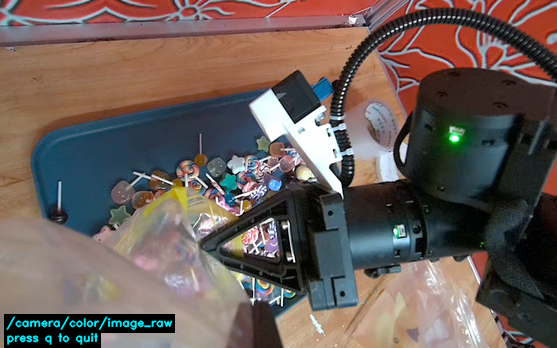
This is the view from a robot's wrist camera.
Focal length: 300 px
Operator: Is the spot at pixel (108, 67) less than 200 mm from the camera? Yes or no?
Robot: no
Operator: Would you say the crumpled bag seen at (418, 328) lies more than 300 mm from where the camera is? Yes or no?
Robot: yes
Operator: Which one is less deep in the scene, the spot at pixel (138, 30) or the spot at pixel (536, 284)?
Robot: the spot at pixel (536, 284)
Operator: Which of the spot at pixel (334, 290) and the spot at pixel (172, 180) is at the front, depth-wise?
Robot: the spot at pixel (334, 290)
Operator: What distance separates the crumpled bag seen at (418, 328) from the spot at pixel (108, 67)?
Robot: 562 mm
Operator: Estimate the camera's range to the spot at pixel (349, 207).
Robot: 216 mm
